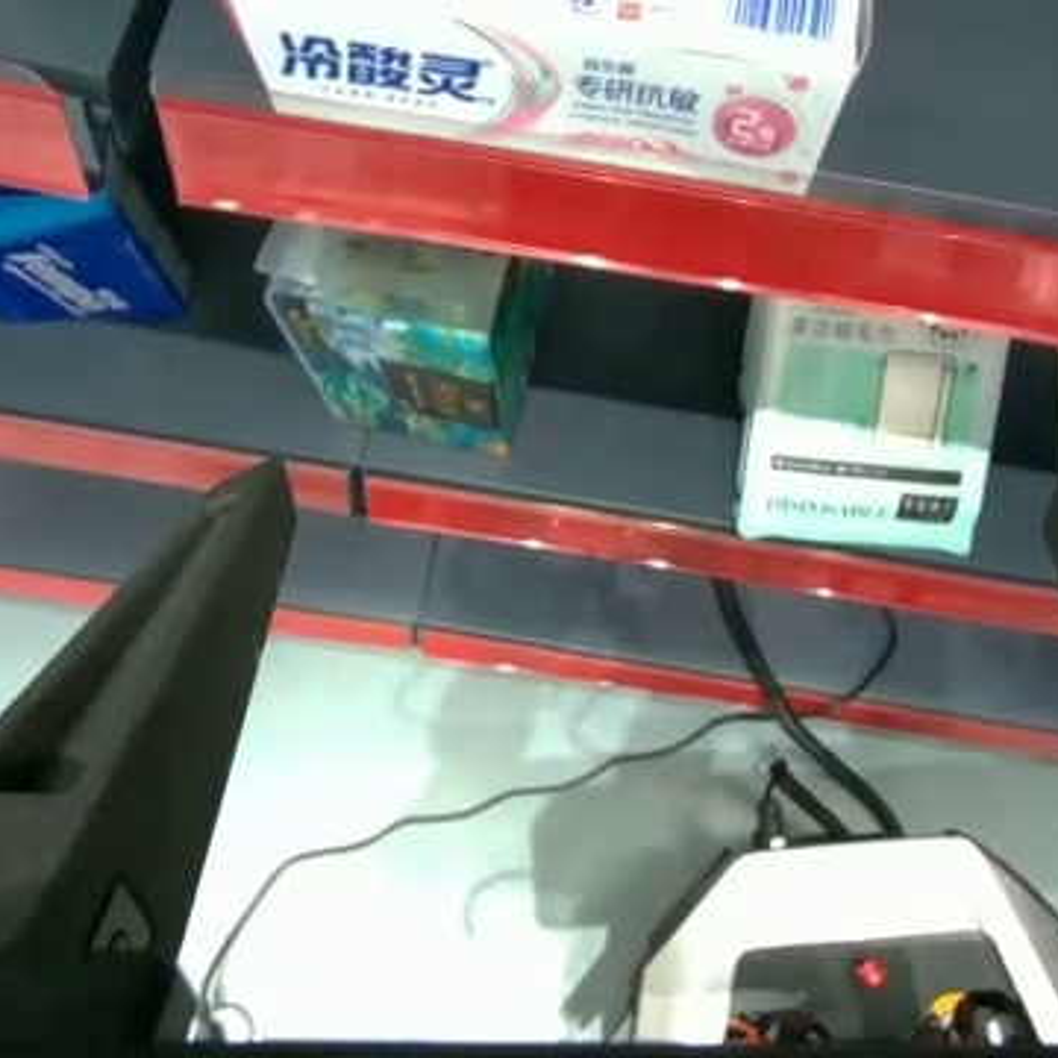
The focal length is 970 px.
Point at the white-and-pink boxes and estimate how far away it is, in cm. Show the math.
Pixel: (551, 74)
Edges: (268, 98), (844, 98)
Span in the image = 844 - 268 = 576 px
Actual span ≈ 19.0 cm
Distance = focal length * actual span / span in the image = 970 * 19.0 / 576 = 32.0 cm
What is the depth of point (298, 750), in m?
1.165
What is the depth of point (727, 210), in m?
0.340
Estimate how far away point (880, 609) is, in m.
1.117
